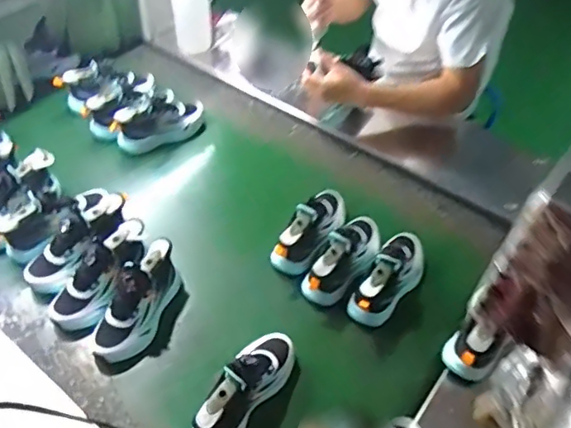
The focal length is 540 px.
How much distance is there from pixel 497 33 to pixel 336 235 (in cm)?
57.4

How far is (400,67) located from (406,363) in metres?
0.747

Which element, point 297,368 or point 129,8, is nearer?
point 297,368

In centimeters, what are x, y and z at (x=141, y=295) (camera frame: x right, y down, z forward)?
(-23.7, 13.4, 87.7)

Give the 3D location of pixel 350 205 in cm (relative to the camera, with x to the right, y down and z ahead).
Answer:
(13.6, -1.8, 113.1)

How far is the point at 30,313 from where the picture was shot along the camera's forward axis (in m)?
0.953

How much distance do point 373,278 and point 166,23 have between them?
39.01 inches

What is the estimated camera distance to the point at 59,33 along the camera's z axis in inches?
50.83

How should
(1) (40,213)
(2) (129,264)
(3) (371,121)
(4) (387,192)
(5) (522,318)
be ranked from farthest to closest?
(3) (371,121) → (4) (387,192) → (1) (40,213) → (2) (129,264) → (5) (522,318)

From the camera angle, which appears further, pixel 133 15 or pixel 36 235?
pixel 133 15

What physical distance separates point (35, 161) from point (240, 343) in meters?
0.542

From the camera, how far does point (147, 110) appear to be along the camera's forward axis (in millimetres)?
1170

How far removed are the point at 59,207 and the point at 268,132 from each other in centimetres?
50.8

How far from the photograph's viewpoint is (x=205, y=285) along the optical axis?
99.3 centimetres

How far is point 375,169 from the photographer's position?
1.193 meters

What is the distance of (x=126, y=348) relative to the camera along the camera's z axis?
869mm

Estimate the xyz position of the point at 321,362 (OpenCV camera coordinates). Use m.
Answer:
(0.062, 0.253, 0.917)

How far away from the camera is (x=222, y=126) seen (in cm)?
126.2

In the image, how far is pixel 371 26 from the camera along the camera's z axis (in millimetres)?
1454

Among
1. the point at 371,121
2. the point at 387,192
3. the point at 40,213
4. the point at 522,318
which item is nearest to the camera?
the point at 522,318

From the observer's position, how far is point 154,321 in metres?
0.905

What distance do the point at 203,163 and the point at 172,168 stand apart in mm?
75

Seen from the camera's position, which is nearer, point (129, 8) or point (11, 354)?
point (11, 354)
